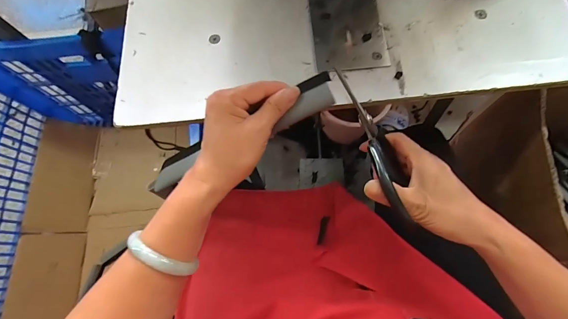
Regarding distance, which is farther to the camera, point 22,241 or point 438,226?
point 22,241

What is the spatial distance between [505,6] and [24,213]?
124.4 centimetres

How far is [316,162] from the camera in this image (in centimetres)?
84.2

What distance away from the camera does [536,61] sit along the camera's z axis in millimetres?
353

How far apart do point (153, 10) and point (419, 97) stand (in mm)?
383

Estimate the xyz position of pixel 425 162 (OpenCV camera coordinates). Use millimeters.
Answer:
(138, 3, 286)

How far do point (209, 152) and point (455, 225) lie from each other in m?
0.230

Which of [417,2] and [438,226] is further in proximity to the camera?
[417,2]

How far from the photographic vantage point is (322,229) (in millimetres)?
536

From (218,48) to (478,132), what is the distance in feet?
1.721

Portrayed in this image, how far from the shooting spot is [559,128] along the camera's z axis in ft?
2.430

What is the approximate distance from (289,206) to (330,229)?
0.084m

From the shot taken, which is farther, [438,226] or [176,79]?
[176,79]

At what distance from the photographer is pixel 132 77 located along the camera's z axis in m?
0.391

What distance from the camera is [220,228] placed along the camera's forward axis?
1.641 feet

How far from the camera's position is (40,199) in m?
0.957

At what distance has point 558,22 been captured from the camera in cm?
36.4

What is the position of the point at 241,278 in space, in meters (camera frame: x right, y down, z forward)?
(-0.057, 0.163, 0.424)

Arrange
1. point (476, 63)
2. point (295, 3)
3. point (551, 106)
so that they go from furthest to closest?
point (551, 106), point (295, 3), point (476, 63)

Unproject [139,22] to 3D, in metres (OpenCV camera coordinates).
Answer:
(-0.199, -0.191, 0.423)

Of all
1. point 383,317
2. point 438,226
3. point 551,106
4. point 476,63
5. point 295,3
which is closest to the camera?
point 438,226

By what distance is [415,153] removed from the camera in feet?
0.967

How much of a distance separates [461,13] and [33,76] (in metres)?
1.075
